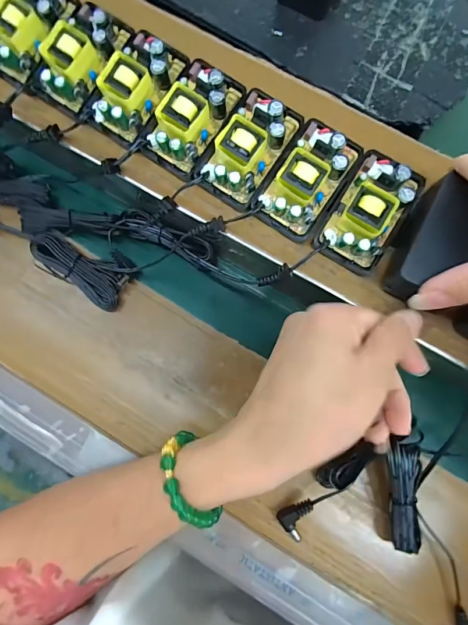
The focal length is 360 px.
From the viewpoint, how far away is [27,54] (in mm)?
232

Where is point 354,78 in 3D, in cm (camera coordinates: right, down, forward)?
(9.3, -18.2, 27.9)

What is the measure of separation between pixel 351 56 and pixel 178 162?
0.562 feet

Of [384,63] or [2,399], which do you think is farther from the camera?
[384,63]

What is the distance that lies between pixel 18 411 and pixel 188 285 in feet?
0.49

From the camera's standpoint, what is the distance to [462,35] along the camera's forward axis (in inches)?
11.38

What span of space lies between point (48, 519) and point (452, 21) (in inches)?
18.07

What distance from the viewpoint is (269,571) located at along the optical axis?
244 millimetres

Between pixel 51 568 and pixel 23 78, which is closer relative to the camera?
pixel 51 568

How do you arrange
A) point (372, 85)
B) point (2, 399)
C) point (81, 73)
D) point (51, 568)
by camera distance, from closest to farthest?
1. point (51, 568)
2. point (81, 73)
3. point (2, 399)
4. point (372, 85)

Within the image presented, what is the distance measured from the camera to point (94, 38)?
219 millimetres

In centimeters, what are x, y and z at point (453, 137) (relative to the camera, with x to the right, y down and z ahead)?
(21.3, -17.1, 35.4)

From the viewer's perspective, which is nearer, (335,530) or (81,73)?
(81,73)

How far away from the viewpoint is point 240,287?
286 mm

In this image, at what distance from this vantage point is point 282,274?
23.4 centimetres

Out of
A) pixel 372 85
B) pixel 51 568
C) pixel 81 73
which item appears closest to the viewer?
pixel 51 568

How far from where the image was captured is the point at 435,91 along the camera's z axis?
28.0 centimetres

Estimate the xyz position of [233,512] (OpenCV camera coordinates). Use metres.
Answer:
(-0.001, 0.135, 0.250)

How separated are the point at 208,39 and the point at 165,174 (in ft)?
0.37

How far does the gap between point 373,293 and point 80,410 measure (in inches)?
8.55

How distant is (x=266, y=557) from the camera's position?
247mm

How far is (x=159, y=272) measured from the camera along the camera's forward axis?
0.935ft
